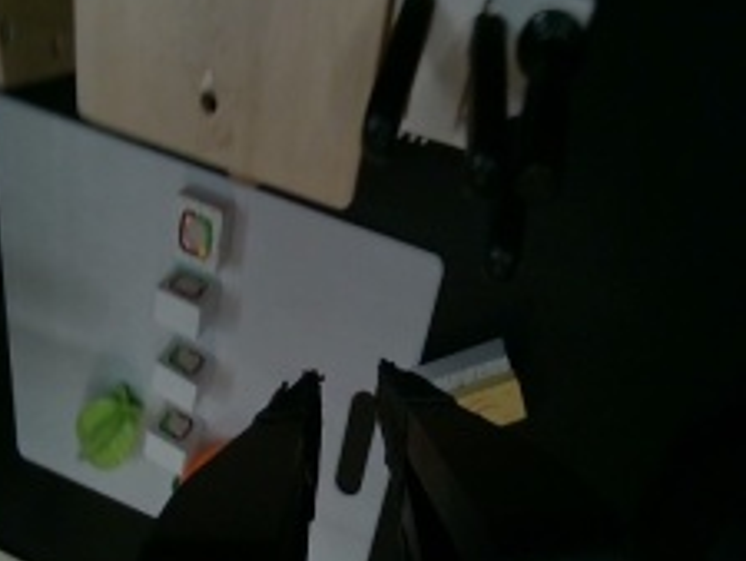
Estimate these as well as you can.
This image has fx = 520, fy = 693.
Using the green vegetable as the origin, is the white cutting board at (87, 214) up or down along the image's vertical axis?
up

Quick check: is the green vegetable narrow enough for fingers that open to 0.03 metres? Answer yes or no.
no

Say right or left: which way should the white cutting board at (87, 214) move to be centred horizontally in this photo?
right

